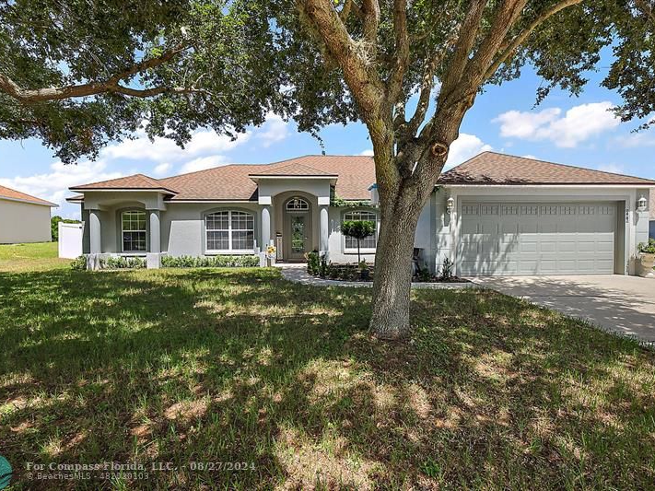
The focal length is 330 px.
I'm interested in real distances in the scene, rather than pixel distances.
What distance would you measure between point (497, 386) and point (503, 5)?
4734 millimetres

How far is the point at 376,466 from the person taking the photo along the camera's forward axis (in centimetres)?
239

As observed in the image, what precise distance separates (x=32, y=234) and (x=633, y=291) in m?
39.2

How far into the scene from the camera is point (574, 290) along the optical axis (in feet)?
27.9

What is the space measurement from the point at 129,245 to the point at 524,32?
17444 millimetres

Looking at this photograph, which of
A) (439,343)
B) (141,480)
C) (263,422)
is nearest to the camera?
(141,480)

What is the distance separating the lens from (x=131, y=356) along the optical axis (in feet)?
14.5

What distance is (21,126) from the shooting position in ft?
36.4

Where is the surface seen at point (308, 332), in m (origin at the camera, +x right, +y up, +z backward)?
(-0.30, -1.37, -5.28)

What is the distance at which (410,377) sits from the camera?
3.68 m

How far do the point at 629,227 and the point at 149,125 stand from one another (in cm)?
1598

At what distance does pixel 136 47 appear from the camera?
828 cm

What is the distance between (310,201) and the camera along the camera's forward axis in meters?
17.0

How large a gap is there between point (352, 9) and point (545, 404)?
705 cm

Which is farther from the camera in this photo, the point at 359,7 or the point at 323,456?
the point at 359,7

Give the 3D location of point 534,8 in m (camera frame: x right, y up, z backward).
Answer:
(3.89, 4.44, -6.07)

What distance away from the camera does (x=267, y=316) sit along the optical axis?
6.34m

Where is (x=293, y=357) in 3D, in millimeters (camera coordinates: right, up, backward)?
(-425, -1429, -4264)

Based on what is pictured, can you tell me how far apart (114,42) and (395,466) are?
9.15m

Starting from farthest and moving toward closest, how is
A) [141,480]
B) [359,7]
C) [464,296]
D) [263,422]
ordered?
[464,296]
[359,7]
[263,422]
[141,480]

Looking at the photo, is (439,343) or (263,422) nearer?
(263,422)

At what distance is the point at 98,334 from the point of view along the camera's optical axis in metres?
5.35

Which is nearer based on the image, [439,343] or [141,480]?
[141,480]
